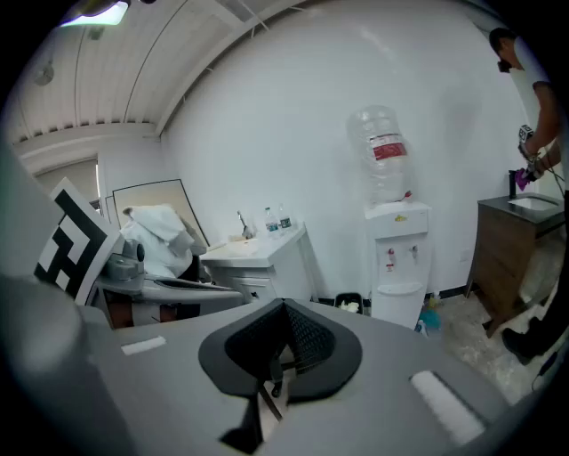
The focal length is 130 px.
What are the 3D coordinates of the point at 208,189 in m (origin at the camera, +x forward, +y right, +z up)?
(1.214, -0.775, 0.407)

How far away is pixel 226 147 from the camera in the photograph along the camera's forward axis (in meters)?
0.98

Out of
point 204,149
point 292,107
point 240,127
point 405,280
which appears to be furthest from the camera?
point 204,149

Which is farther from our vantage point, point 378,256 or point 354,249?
point 354,249

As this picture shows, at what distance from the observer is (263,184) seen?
95.4 cm

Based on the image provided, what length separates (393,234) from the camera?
490 mm

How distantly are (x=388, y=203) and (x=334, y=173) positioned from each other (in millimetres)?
354

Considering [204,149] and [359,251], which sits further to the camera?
[204,149]

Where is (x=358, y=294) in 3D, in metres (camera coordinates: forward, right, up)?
(0.863, 0.537, -0.475)

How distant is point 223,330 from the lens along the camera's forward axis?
59mm

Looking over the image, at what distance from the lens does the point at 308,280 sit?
40.90 inches

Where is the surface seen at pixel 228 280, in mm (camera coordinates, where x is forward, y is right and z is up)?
(793, -362, -322)

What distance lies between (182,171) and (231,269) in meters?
1.46

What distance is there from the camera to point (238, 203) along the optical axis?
3.624 feet

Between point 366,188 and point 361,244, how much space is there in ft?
1.28

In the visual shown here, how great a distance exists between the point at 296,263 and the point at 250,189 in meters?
0.66

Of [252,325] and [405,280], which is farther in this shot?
[405,280]

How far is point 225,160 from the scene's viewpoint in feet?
3.36

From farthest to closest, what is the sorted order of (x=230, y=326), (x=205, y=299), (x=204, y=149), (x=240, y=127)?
(x=204, y=149) > (x=240, y=127) > (x=205, y=299) > (x=230, y=326)

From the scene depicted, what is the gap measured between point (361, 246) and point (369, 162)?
1.708 feet

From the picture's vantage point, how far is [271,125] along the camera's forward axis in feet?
2.58

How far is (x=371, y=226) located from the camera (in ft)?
1.73

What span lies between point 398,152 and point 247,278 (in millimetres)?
946
